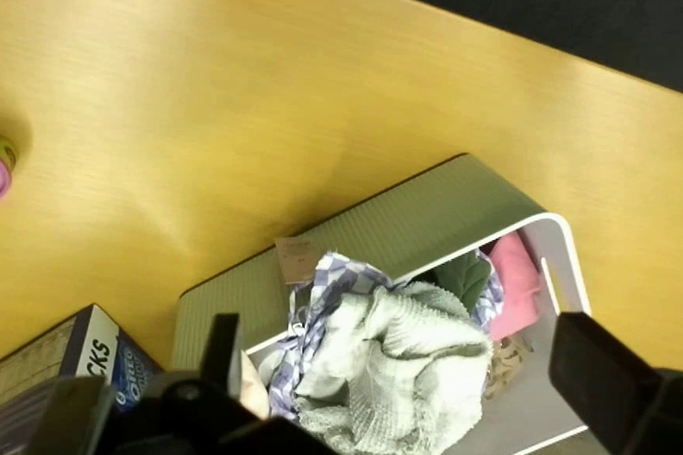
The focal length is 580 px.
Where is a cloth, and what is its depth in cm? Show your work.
Location: (390, 388)
Endpoints: (321, 341), (481, 412)
Size in the image = sqrt((481 - 321)^2 + (412 - 341)^2) = 175 px
True size ≈ 14.7 cm
Distance = focal length * true size / size in the image = 580 * 14.7 / 175 = 48.7 cm
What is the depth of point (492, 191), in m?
0.521
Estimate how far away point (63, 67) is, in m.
0.501
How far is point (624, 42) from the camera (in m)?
1.397
